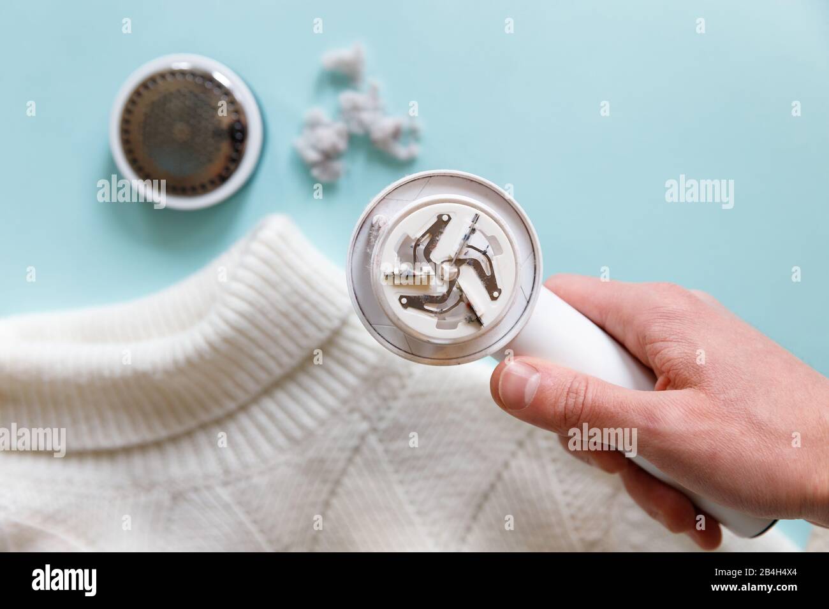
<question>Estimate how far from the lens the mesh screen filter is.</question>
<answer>38.1 centimeters.</answer>
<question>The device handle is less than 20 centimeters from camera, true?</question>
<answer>No.</answer>
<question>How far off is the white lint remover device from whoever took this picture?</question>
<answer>24.4 centimeters.</answer>
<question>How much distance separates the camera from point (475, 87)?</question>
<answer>39.2 centimeters.</answer>
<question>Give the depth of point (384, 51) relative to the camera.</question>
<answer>39.2 centimeters.</answer>
